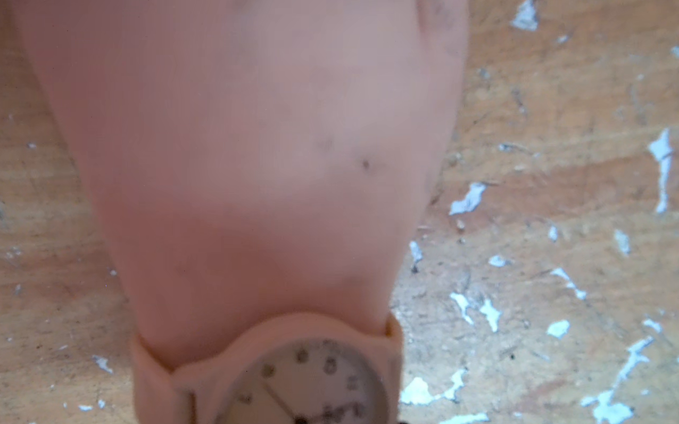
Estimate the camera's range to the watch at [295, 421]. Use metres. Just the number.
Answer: 0.056
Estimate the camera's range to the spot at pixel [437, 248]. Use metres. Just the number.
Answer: 0.111
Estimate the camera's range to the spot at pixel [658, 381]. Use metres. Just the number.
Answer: 0.130
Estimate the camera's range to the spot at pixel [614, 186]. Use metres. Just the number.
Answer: 0.115
